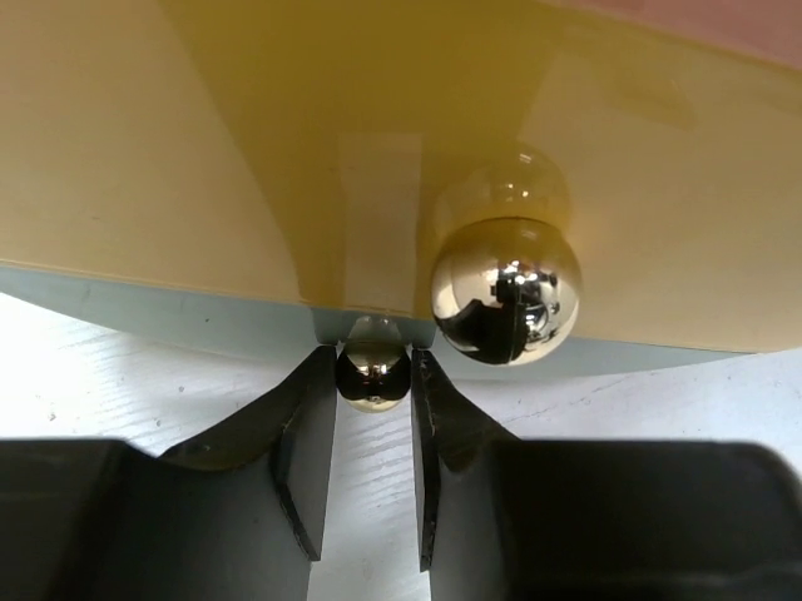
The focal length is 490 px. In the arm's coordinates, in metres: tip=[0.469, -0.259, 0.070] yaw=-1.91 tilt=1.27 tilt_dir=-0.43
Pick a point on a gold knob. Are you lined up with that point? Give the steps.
Gold knob: pixel (505, 278)
Where the gripper would land if lowered straight down: (373, 360)
Error right in the picture: about -0.001 m
Error up in the picture: about -0.010 m (measured in the arm's xy plane; from this camera angle, the point appears above the landing spot)
Picture right, in the arm's axes = (cos(yaw), sin(yaw)) = (cos(-1.91), sin(-1.91)) = (-0.333, -0.943)
Picture up, in the arm's axes = (-sin(yaw), cos(yaw)) = (0.943, -0.333)
Move = error right * picture right + error up * picture up = -0.001 * (-0.333, -0.943) + (-0.010) * (0.943, -0.333) = (-0.009, 0.004) m
Target = tip + move = (0.469, -0.259) + (-0.009, 0.004) = (0.460, -0.255) m
Length of the move = sqrt((-0.009)^2 + 0.004^2) = 0.010 m
Lined up (within 0.02 m)? 0.010 < 0.02, so yes
